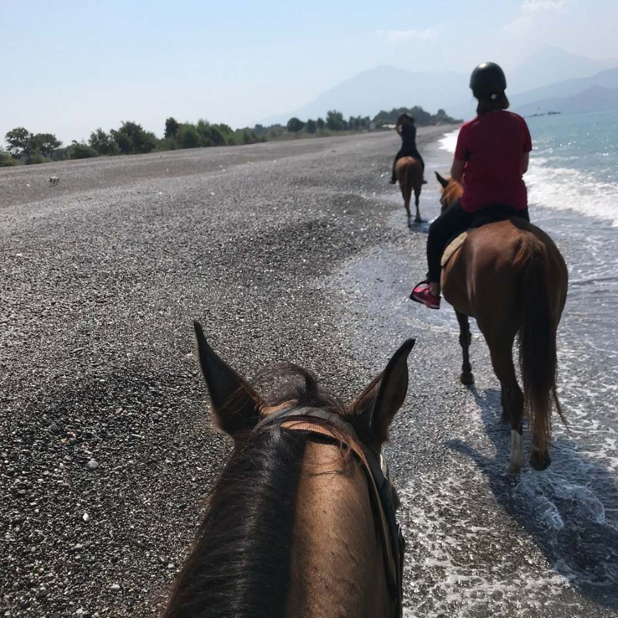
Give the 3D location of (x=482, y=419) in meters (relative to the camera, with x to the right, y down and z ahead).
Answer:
(1.73, 1.10, 5.53)

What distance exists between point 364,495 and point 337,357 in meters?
5.22

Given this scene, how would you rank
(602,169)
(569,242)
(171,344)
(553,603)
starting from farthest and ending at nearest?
(602,169) > (569,242) > (171,344) > (553,603)

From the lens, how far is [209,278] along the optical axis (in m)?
9.39

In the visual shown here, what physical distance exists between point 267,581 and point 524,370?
11.7 feet

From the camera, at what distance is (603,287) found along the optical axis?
334 inches

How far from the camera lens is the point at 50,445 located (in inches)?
189

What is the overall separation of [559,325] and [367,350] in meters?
2.62

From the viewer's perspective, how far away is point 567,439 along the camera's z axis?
5.11m

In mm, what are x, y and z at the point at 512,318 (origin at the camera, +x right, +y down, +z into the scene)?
(1638, 76, 4465)

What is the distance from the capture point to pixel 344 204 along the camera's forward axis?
15.6 metres

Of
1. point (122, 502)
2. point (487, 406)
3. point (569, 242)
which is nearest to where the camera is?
point (122, 502)

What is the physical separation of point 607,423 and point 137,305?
20.0ft

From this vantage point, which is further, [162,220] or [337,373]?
[162,220]

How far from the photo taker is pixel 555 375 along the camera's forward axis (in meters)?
4.31

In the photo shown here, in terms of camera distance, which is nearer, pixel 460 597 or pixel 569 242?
pixel 460 597

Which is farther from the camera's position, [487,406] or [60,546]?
[487,406]

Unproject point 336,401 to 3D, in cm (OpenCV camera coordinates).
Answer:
(9, 31, 184)

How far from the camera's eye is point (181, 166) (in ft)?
89.2

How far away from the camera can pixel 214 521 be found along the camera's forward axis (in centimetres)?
136

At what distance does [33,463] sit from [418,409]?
3.59m

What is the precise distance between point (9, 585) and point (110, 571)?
2.00 feet

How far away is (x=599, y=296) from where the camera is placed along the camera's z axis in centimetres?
816
